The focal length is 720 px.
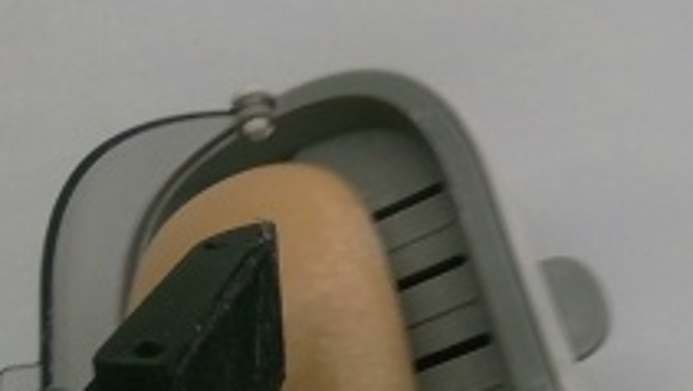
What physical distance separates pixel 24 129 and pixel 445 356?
5.74 inches

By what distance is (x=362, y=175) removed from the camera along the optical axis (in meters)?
0.158

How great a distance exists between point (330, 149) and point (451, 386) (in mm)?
61

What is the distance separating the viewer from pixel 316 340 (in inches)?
4.61

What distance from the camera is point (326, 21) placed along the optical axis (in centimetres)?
23.2

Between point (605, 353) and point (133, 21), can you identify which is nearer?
point (605, 353)

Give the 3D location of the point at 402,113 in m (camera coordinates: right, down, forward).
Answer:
(0.012, -0.017, 0.154)

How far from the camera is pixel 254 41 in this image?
0.751ft

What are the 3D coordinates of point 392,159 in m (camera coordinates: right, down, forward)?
(0.010, -0.008, 0.157)

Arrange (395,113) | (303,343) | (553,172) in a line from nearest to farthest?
(303,343)
(395,113)
(553,172)

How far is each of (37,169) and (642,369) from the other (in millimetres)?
171

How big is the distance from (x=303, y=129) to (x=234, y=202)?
0.123ft

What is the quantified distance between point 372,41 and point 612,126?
0.258 ft

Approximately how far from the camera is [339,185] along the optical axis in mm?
139

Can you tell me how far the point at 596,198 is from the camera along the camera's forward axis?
19.4 centimetres

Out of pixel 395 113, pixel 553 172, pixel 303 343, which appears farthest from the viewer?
pixel 553 172

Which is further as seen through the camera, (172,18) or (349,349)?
(172,18)

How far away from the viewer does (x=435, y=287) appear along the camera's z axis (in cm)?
14.0

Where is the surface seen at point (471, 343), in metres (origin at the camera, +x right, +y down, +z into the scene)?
(0.024, 0.028, 0.133)

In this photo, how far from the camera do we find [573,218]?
192mm

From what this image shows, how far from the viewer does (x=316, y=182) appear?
0.136 meters

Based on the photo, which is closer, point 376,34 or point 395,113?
point 395,113
